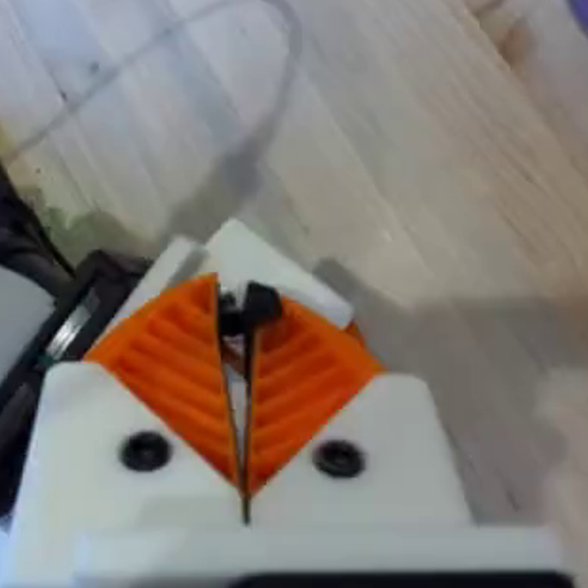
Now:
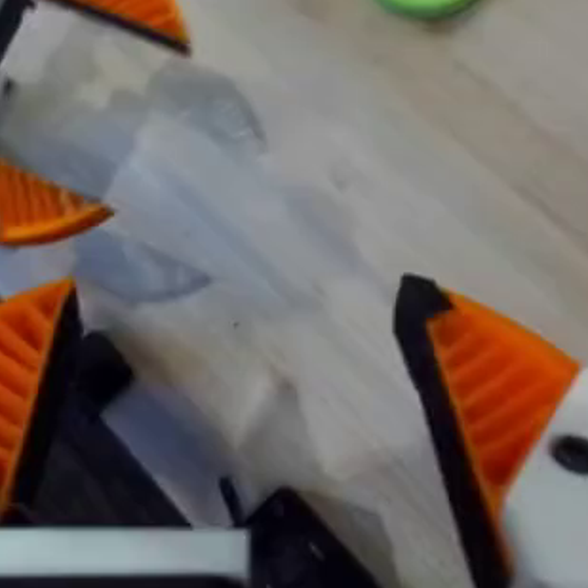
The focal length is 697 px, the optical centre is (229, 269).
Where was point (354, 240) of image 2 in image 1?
hidden
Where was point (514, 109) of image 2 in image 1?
out of view
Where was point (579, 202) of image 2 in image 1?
out of view
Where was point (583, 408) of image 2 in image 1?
on the gripper
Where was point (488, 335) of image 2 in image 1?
on the gripper
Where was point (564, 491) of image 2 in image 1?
on the gripper
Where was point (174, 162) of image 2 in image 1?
hidden
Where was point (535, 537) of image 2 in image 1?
on the gripper
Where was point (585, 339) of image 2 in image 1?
out of view
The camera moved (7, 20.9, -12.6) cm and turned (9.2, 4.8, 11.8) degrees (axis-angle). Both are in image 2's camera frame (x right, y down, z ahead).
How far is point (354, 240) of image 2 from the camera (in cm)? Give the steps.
Match in image 1: hidden, so can't triangulate
Estimated depth ~ 47.4 cm
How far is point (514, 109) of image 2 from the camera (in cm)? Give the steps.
Match in image 1: out of view, so can't triangulate
Estimated depth ~ 46.3 cm
